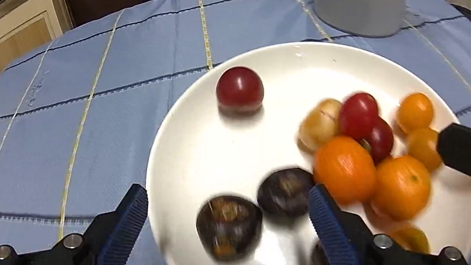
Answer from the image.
### in the image, relative to the pale yellow fruit @ (320, 124), is the dark red fruit @ (239, 87) left or right?
left

### Based on the image, is the dark red fruit @ (239, 87) less than 6 centimeters across? True or false?
true

